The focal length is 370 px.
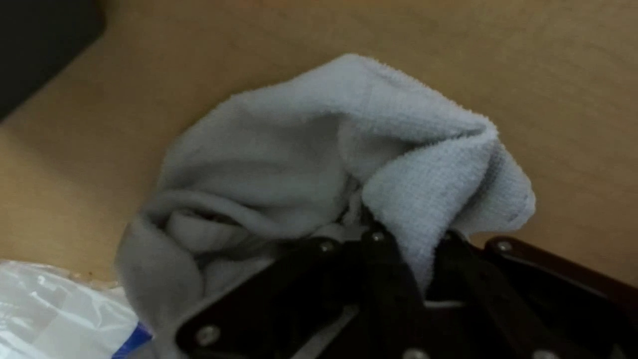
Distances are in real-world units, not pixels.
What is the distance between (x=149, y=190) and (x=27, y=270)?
167mm

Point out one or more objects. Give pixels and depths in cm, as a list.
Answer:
- towel [278, 164]: 16.5 cm

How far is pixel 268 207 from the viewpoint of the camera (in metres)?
0.175

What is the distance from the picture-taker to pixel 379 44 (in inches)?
5.40

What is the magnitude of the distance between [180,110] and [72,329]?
0.208 meters

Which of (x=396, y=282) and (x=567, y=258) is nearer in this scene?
(x=396, y=282)

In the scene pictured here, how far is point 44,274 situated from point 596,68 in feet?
1.228

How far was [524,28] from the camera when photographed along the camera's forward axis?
0.127m

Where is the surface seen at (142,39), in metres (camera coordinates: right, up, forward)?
(-0.073, 0.057, 0.149)

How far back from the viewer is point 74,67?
0.163 m

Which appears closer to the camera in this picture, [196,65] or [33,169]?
[196,65]

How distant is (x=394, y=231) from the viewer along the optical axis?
5.19 inches

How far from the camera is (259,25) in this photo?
138mm

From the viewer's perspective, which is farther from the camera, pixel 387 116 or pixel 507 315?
pixel 387 116

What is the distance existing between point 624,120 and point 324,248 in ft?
0.426

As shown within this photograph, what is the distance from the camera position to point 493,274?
0.100m

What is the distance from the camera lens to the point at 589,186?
0.169m

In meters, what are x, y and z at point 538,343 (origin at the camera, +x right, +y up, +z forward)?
(0.043, -0.033, 0.073)
